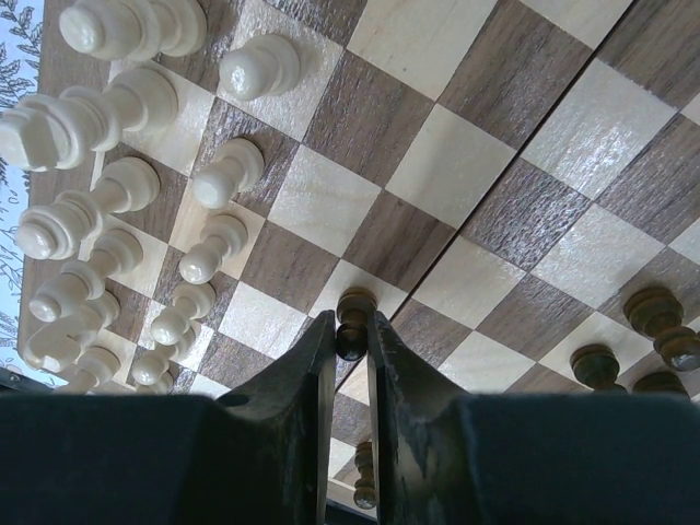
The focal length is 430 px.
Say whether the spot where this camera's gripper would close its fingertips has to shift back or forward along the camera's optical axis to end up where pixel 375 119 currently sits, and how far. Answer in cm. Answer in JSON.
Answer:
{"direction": "back", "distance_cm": 2.2}

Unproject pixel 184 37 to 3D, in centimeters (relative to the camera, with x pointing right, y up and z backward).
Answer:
(-4.6, 6.2, -11.4)

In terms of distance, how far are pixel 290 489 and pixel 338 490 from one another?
193mm

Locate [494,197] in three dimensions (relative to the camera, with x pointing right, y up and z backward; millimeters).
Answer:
(44, 22, -134)

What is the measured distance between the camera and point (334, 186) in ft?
0.459

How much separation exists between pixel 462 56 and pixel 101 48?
87mm

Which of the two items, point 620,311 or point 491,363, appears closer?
point 620,311

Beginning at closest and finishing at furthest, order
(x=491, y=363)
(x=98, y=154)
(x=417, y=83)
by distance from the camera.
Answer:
(x=417, y=83) → (x=98, y=154) → (x=491, y=363)

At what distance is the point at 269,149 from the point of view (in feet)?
0.448

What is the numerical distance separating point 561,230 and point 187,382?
0.568 ft

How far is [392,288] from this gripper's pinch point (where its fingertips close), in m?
0.021

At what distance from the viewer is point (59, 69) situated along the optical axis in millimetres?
133

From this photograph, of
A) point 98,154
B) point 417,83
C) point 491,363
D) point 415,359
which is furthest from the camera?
point 491,363

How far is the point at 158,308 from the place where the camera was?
0.181m

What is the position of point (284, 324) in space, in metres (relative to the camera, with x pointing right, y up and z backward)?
(-0.028, -0.023, -0.174)

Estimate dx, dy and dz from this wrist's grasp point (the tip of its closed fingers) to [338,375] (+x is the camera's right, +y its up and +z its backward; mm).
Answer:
(-5, -27, -36)

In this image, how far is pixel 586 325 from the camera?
154mm

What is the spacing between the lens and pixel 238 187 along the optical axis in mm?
128

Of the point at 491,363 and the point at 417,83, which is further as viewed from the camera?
the point at 491,363

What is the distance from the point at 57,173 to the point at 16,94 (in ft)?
0.142

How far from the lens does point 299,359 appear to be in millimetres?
100

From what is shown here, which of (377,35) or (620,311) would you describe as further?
(620,311)

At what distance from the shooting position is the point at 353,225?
0.146 meters

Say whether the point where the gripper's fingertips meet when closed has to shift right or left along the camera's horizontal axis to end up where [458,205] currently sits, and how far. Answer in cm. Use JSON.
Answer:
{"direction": "right", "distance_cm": 3.5}

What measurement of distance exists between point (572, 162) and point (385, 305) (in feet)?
0.258

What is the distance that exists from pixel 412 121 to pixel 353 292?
6.5 cm

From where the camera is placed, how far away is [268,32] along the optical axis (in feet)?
0.390
